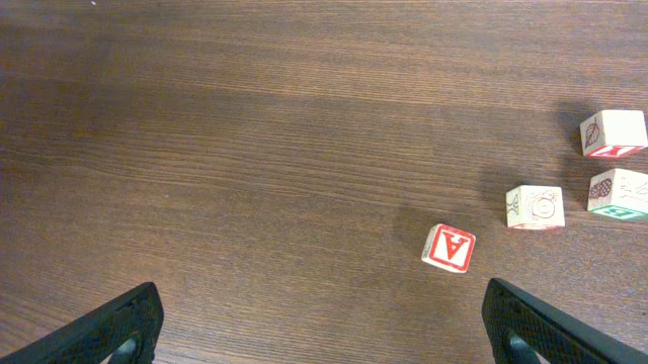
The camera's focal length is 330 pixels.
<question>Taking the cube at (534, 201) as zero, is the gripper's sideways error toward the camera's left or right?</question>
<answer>Left</answer>
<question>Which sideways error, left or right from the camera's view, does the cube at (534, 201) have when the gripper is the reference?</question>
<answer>Right</answer>
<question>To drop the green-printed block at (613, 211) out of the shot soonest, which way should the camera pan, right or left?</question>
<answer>Left</answer>
